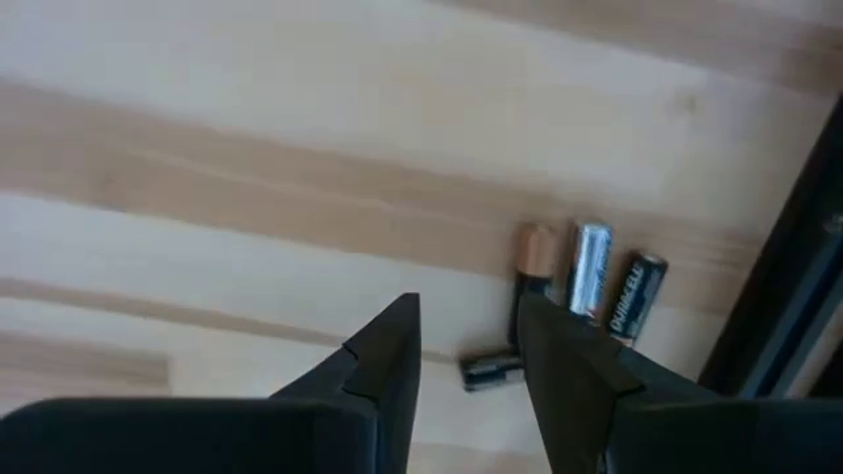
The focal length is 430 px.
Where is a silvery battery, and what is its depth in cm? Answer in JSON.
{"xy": [593, 232], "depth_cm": 15.7}
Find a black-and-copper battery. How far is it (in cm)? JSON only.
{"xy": [648, 265], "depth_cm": 16.4}
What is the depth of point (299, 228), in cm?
16.1
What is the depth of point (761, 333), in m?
0.170
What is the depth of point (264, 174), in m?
0.154
